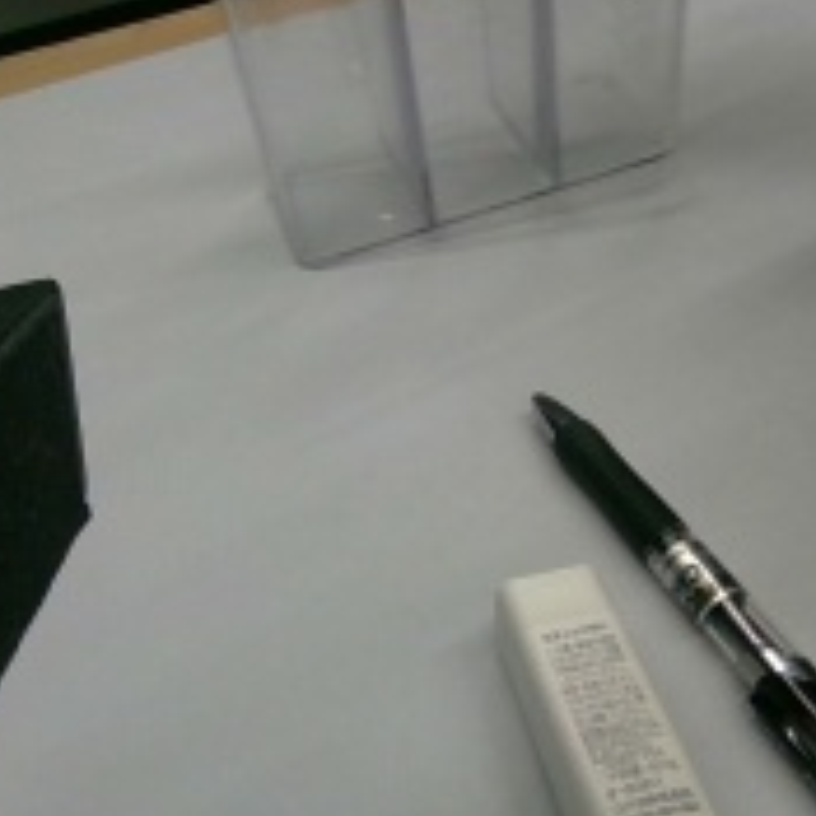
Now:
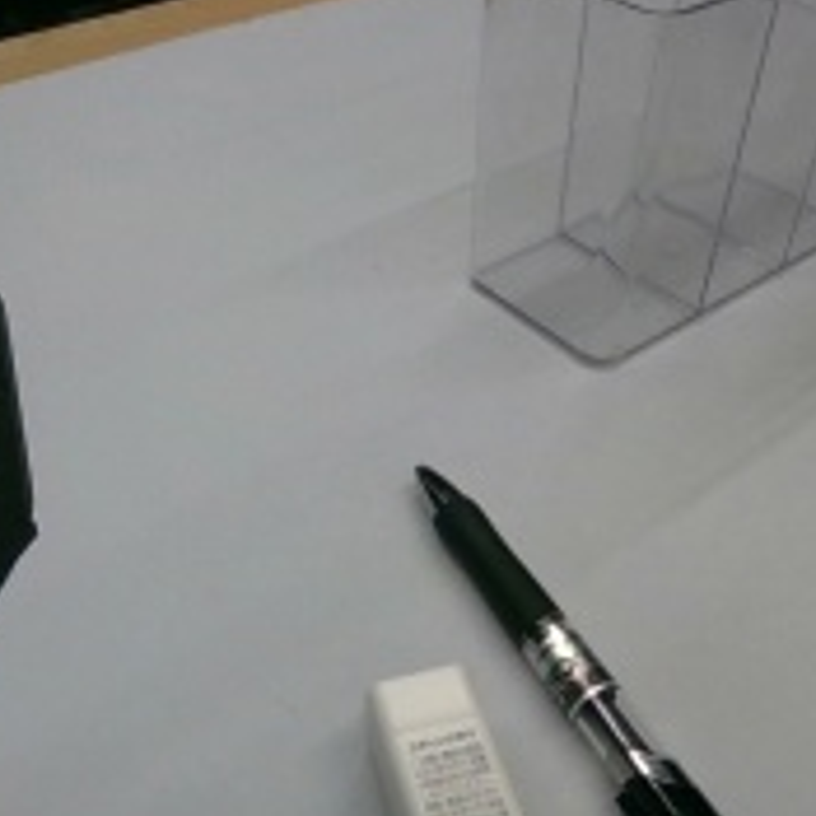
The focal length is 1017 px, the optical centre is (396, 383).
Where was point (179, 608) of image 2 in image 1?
[306, 523]
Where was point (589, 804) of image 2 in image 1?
[722, 703]
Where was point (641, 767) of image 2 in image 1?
[774, 664]
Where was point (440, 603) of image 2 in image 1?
[561, 520]
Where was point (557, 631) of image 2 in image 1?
[680, 542]
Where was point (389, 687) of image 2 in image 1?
[519, 584]
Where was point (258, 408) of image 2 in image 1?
[373, 345]
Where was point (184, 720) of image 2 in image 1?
[315, 623]
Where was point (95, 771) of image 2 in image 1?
[232, 667]
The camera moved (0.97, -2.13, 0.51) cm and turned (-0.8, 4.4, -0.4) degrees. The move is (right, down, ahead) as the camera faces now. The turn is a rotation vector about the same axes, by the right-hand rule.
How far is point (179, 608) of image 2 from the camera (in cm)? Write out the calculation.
Match in image 1: (306, 523)
Lens distortion: small
Corrected for the turn = (306, 523) rotated by (0.8, -4.4, 0.4) degrees = (226, 509)
Parallax in y = 509 - 608 = -99 px
Pixels from centre = 509 - 383 = 126 px
Depth = (focal length * move down - pixels from centre * move ahead) / parallax = (1017 * (-2.13) - 126 * 0.51) / (-99) = (-2166.21 - 64.26) / (-99) = -2230.47 / (-99) = 22.5 cm
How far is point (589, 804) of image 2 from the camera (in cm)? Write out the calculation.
Match in image 1: (722, 703)
Lens distortion: small
Corrected for the turn = (722, 703) rotated by (0.8, -4.4, 0.4) degrees = (634, 683)
Parallax in y = 683 - 804 = -121 px
Pixels from centre = 683 - 383 = 300 px
Depth = (focal length * move down - pixels from centre * move ahead) / parallax = (1017 * (-2.13) - 300 * 0.51) / (-121) = (-2166.21 - 153) / (-121) = -2319.21 / (-121) = 19.2 cm
